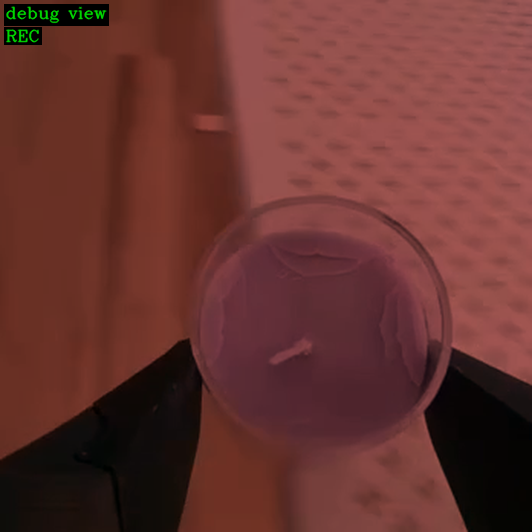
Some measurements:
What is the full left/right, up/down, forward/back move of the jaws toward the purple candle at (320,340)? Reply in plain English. 0.1 centimetres to the left, 0.8 centimetres up and 0.7 centimetres back to reach the purple candle at (320,340).
